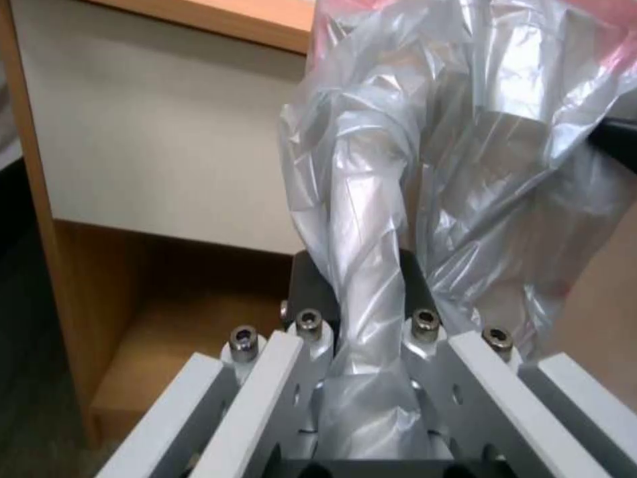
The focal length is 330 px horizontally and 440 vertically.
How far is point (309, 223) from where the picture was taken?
0.12m

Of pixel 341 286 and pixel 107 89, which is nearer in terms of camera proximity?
pixel 341 286

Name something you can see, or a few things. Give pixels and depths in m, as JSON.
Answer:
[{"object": "garbage bag", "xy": [372, 265], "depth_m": 0.103}]

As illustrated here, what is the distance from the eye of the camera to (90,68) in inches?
10.07

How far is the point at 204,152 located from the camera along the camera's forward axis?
288 mm

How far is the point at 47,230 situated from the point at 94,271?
0.294 ft

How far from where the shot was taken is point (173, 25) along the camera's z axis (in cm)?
24.5

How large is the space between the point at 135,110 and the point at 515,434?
0.986 feet

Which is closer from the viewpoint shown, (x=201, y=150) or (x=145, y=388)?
(x=201, y=150)

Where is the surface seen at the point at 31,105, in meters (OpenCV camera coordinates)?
(-0.232, -0.081, 0.265)

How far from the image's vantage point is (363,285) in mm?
102

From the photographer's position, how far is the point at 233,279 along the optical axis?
0.63 meters

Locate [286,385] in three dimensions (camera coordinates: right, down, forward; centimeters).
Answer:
(-0.7, 2.6, 7.7)

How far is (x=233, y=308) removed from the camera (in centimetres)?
58.5

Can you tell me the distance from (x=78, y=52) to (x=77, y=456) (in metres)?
0.39

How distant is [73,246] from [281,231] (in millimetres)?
222

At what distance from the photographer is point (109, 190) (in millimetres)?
299

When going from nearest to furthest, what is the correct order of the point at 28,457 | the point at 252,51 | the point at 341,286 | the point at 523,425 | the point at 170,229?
1. the point at 523,425
2. the point at 341,286
3. the point at 252,51
4. the point at 170,229
5. the point at 28,457
